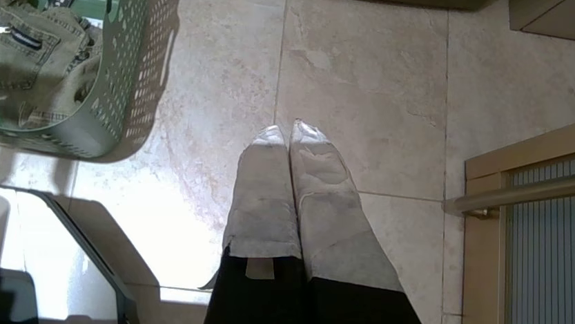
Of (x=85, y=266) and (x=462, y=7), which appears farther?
(x=462, y=7)

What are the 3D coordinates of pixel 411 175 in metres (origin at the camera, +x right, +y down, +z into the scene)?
(0.234, 0.025, 0.870)

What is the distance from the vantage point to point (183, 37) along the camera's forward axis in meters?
0.83

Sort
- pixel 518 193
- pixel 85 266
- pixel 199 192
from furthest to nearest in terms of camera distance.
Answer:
pixel 199 192, pixel 518 193, pixel 85 266

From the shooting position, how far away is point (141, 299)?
0.74 metres

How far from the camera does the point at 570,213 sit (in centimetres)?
65.0

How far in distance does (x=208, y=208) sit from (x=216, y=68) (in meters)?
0.27

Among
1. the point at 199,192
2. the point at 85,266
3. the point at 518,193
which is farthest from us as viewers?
the point at 199,192

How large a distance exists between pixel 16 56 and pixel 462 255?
873mm

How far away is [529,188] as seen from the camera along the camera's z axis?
61.2 centimetres

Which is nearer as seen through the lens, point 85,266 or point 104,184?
point 85,266

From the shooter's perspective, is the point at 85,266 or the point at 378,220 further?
the point at 378,220

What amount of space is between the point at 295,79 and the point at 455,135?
0.34 meters

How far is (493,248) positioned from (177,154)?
57.5cm

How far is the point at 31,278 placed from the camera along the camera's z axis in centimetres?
47.1

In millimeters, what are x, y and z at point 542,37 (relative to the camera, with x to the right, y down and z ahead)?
(537, -265, 977)

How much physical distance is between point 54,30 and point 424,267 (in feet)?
2.56

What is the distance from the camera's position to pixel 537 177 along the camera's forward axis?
72.1 centimetres

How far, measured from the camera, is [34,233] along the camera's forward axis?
481 millimetres

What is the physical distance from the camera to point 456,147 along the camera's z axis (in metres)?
0.90

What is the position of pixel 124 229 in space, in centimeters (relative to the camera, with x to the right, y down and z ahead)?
(-28.6, 11.7, 75.2)

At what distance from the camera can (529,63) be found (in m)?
0.96

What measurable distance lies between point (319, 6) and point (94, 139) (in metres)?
0.53
